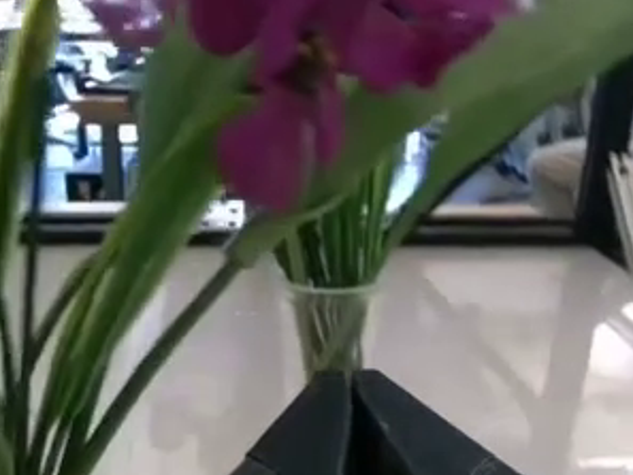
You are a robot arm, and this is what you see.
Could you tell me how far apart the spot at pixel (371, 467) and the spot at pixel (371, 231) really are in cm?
17.3 centimeters.

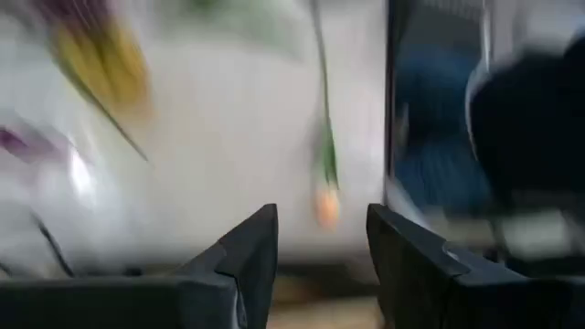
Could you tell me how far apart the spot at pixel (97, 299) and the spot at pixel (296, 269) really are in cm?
37.9 centimeters.

